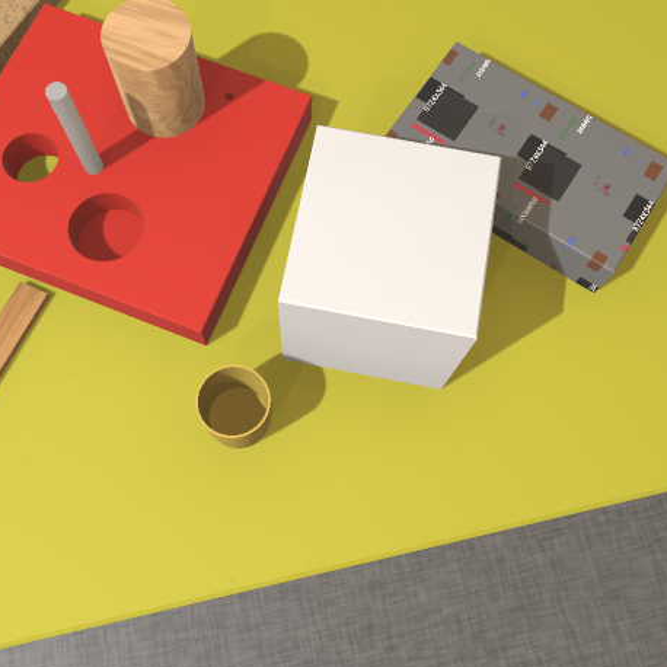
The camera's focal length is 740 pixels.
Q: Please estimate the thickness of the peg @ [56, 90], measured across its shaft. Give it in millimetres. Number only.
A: 8
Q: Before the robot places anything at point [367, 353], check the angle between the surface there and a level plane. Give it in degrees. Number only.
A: 90
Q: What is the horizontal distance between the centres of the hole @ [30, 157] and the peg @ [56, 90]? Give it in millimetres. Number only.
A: 30
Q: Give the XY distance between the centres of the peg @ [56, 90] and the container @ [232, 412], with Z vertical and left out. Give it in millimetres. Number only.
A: 133
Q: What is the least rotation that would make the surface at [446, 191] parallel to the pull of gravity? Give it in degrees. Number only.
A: 90
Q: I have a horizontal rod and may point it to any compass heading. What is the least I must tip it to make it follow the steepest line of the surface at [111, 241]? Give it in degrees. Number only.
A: 0
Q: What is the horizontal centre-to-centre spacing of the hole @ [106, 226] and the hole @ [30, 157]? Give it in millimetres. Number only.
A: 52
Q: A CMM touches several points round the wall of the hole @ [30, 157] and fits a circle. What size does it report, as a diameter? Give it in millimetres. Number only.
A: 26
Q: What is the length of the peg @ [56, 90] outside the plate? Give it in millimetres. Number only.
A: 55
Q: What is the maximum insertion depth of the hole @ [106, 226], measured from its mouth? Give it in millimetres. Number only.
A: 16
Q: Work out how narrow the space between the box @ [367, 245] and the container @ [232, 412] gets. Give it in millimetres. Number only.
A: 18
